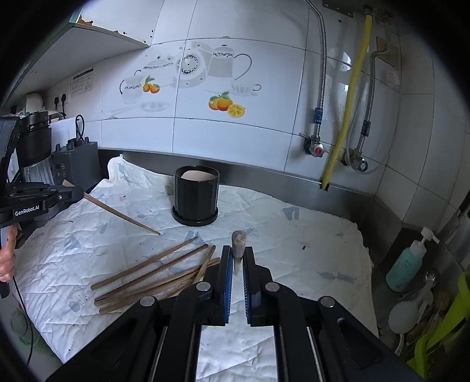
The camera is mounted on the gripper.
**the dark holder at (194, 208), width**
Approx. 10 cm

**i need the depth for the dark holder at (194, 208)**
Approx. 39 cm

